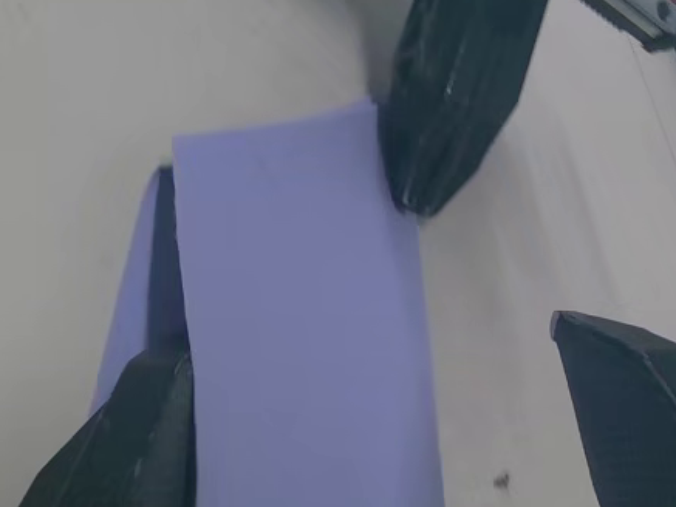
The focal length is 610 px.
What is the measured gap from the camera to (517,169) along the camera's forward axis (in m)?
0.231

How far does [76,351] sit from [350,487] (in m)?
0.049

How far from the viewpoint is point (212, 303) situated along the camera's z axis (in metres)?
0.103

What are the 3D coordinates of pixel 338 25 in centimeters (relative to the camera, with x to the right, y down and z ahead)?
(0.0, -6.9, 18.4)

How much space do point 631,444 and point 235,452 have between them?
5.5 centimetres

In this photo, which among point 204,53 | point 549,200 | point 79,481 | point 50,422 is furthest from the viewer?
point 549,200

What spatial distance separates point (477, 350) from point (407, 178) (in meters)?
0.049

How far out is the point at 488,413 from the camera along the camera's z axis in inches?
5.96

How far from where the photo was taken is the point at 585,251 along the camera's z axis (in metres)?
0.237

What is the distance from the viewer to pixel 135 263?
102 mm

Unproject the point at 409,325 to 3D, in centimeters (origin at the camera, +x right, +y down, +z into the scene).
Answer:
(1.6, 1.6, 13.7)

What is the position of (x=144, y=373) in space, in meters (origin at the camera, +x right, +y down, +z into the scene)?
(-0.026, 0.016, 0.082)

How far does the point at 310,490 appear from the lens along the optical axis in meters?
0.095

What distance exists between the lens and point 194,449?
0.283ft

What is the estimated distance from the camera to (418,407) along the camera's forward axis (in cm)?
12.5

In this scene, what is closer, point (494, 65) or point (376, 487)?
point (376, 487)

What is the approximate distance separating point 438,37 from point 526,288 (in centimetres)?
8.5

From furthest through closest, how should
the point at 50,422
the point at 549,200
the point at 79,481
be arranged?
1. the point at 549,200
2. the point at 50,422
3. the point at 79,481

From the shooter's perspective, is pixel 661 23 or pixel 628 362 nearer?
pixel 628 362

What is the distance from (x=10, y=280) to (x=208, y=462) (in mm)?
41

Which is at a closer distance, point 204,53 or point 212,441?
point 212,441

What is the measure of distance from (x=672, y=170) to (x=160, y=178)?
344 mm

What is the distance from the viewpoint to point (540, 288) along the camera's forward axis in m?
0.202
